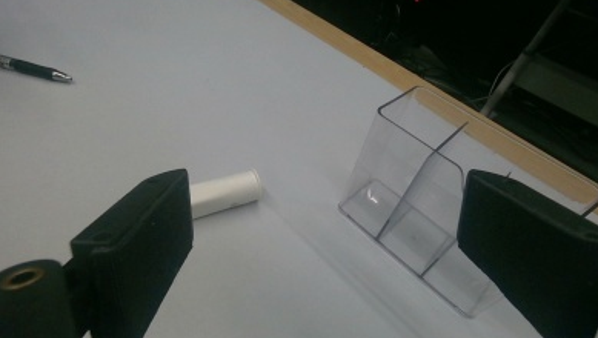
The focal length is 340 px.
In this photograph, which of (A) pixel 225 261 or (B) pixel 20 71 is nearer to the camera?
(A) pixel 225 261

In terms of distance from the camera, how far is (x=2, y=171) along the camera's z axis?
24.2 cm

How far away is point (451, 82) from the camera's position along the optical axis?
1911mm

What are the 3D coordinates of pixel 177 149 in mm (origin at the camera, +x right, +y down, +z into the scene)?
(-108, -17, 292)

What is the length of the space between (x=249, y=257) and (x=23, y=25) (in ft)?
1.300

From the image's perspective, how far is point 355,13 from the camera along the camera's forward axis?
1634 mm

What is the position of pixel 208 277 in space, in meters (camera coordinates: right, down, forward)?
(-0.060, 0.072, 0.220)

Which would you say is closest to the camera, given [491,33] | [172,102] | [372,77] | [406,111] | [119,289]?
[119,289]

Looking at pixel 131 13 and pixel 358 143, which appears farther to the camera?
pixel 131 13

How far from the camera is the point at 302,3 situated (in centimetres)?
150.9

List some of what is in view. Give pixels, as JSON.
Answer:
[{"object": "clear divided organiser", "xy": [415, 211]}]

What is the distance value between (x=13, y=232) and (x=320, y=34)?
1.606 ft

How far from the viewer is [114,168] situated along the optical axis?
0.265 m

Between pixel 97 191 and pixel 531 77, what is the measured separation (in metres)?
1.739

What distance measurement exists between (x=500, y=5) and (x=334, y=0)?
773 mm

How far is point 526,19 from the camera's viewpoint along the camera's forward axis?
1497 mm

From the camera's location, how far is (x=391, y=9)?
179.4 centimetres

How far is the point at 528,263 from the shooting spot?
0.076 meters
